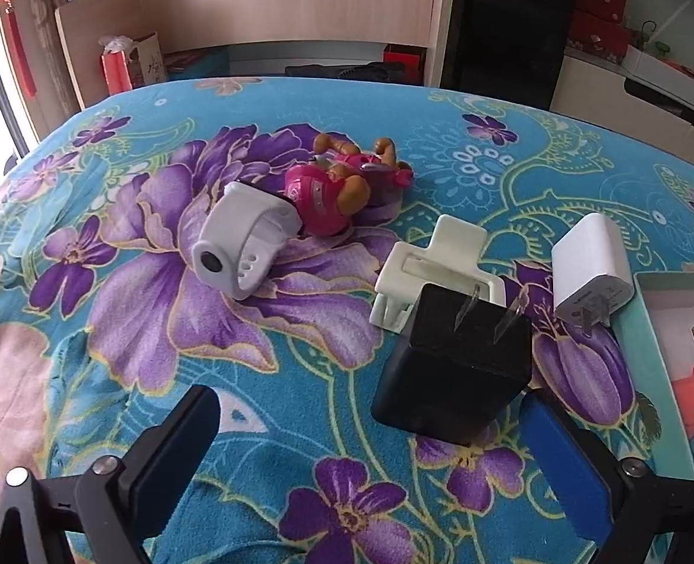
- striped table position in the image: No striped table in view
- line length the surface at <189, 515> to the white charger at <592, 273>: 19.2 centimetres
